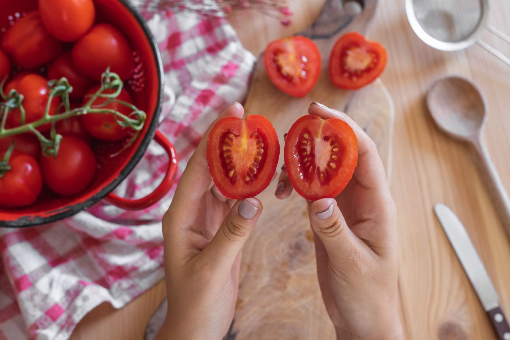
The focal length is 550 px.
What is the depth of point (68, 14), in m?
0.414
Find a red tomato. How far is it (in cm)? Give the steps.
Pixel: (320, 156)
Edges: (317, 199), (322, 119)
Span in the image = sqrt((322 - 317)^2 + (199 - 119)^2) = 80 px
Actual span ≈ 5.3 cm
Distance = focal length * actual span / span in the image = 550 * 5.3 / 80 = 36.4 cm
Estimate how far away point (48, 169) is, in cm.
42.7
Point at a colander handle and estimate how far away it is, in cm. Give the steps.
Pixel: (159, 188)
Edges: (130, 208), (175, 148)
Span in the image = sqrt((175 - 130)^2 + (208 - 148)^2) = 75 px
Actual span ≈ 6.0 cm
Distance = focal length * actual span / span in the image = 550 * 6.0 / 75 = 44.0 cm
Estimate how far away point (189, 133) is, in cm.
49.6
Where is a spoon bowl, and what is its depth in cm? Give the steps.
Pixel: (457, 107)
Edges: (438, 80), (477, 137)
Span in the image = sqrt((477 - 438)^2 + (137 - 80)^2) = 69 px
Actual span ≈ 6.4 cm
Distance = focal length * actual span / span in the image = 550 * 6.4 / 69 = 51.0 cm
